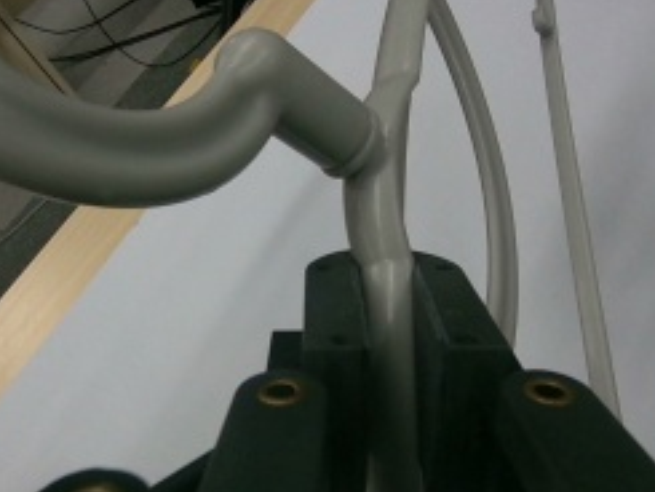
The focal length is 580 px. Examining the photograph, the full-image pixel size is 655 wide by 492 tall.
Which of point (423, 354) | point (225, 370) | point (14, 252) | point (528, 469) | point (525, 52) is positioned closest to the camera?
point (528, 469)

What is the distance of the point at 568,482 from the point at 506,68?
1.360ft

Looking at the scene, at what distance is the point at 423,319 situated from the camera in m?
0.085

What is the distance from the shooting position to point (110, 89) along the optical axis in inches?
67.47

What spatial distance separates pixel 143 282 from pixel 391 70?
345 millimetres

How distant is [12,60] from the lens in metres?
1.483

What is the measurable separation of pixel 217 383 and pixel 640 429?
0.752 ft

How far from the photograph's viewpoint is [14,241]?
152.4 centimetres

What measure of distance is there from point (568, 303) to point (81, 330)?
1.046ft

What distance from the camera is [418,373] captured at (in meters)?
0.086

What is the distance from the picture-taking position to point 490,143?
0.663ft

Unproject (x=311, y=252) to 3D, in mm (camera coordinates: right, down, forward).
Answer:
(-11, 5, 385)

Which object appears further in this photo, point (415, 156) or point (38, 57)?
point (38, 57)

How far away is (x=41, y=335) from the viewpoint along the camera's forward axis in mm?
433

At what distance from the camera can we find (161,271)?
1.360ft

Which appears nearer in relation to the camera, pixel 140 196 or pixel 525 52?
pixel 140 196

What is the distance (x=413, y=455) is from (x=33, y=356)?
389 millimetres

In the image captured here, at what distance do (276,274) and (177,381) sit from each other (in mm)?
92

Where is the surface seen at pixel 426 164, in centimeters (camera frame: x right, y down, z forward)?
(6.8, -5.6, 39.8)

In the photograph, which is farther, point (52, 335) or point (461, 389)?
point (52, 335)

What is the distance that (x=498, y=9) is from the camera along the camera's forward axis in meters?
0.461

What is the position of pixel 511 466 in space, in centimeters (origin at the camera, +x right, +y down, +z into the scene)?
(2.1, 2.5, 6.6)

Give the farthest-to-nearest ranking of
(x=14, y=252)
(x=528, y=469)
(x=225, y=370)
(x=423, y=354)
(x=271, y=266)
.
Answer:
(x=14, y=252) → (x=271, y=266) → (x=225, y=370) → (x=423, y=354) → (x=528, y=469)
